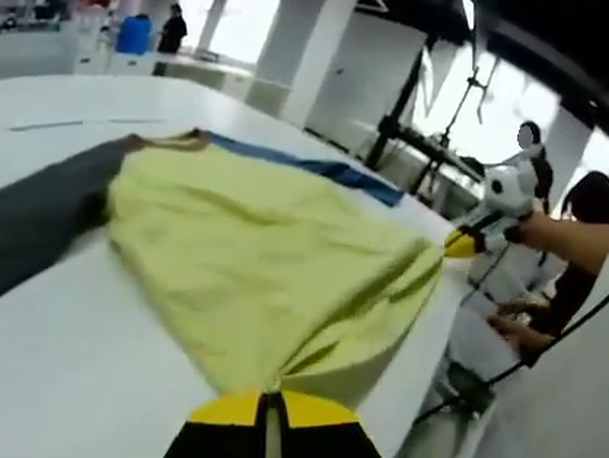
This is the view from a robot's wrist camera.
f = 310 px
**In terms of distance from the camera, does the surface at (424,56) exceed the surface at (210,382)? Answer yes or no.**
Yes

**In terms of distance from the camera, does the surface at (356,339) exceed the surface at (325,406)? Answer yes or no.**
Yes

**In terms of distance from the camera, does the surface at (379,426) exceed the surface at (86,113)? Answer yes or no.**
No

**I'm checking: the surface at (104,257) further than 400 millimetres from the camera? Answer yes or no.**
No

